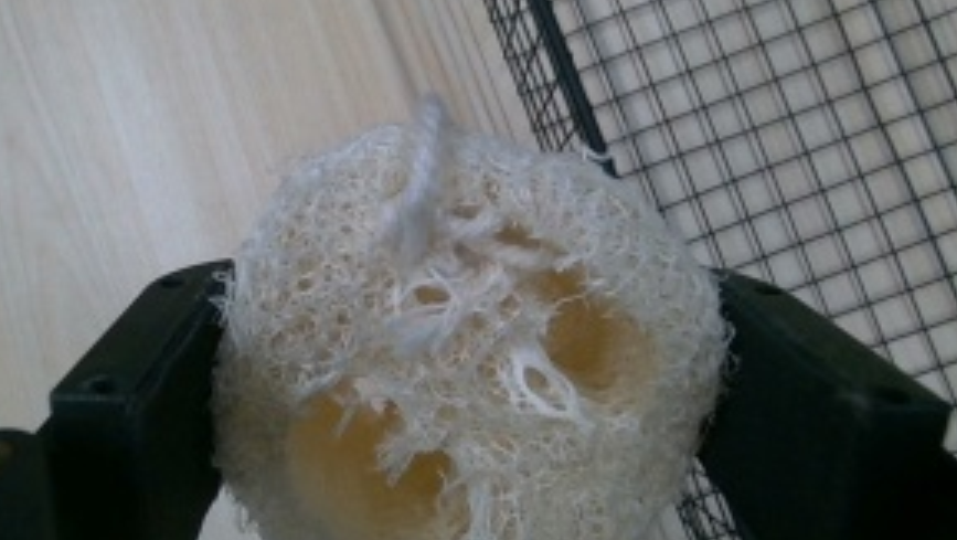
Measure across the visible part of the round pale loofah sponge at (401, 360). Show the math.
Physical size ≈ 5.1 cm
Edges: (228, 299), (687, 462)
Size in pixels = √((687 − 228)² + (462 − 299)²) = 487 px
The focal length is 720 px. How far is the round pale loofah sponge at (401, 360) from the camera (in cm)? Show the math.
Depth = focal length × physical size / size in pixels = 720 × 5.1 / 487 = 7.5 cm
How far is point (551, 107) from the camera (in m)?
0.243
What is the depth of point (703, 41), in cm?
23.9
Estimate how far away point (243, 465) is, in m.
0.078
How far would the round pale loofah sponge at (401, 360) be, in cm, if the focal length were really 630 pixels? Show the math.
Depth = focal length × physical size / size in pixels = 630 × 5.1 / 487 = 6.6 cm
